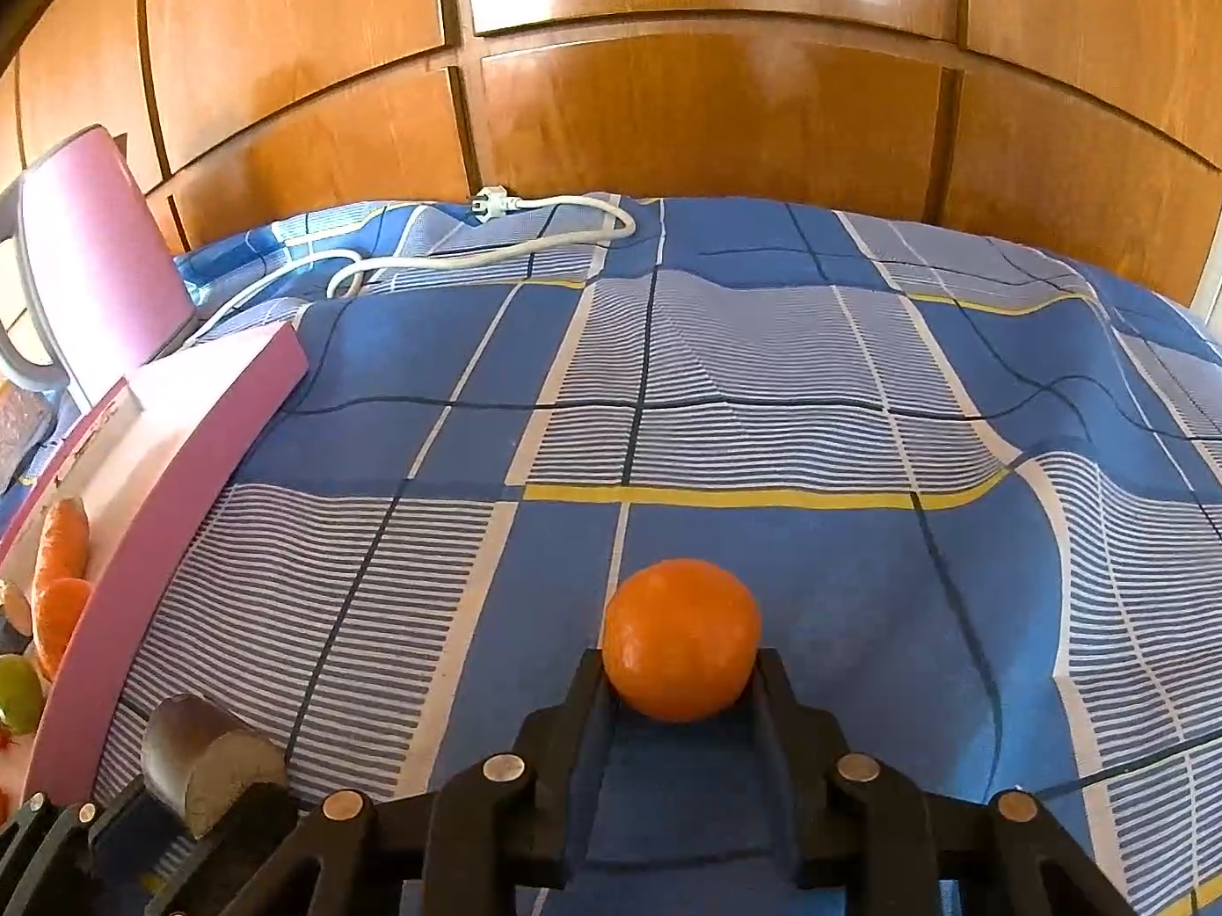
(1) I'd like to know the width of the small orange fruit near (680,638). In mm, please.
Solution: Probably around 32 mm.
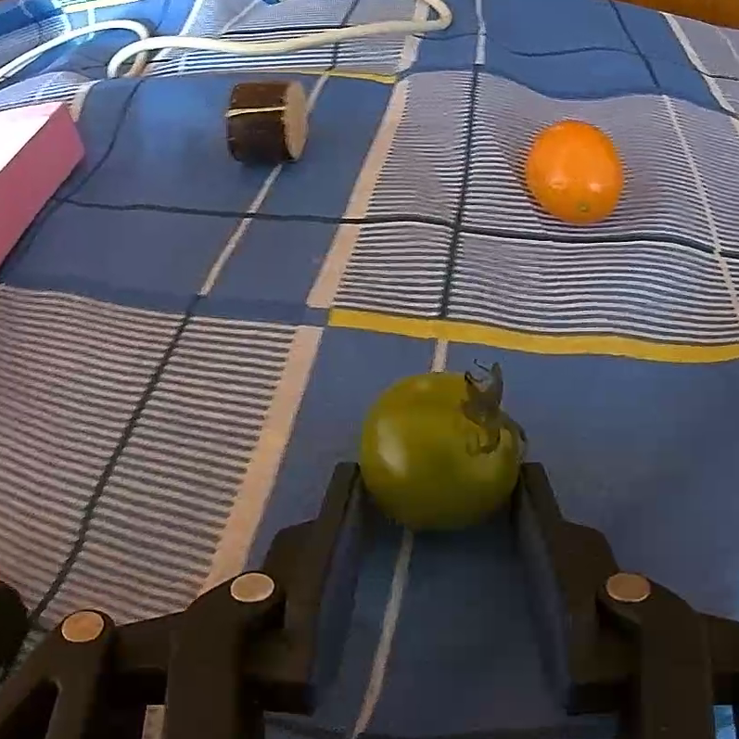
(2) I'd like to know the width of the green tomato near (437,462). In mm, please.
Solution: Probably around 33 mm.
